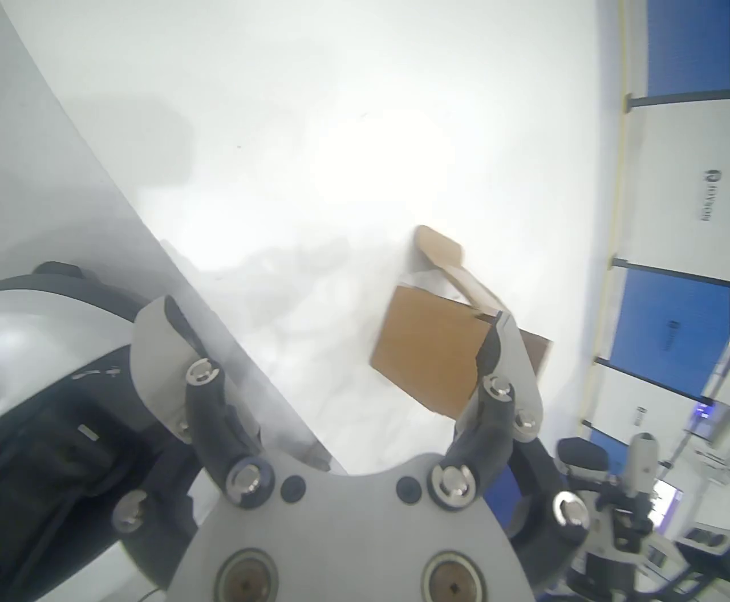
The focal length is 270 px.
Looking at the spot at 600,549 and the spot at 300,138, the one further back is the spot at 600,549.
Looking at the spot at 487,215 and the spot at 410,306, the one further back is the spot at 487,215.
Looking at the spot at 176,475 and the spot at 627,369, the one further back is the spot at 627,369.
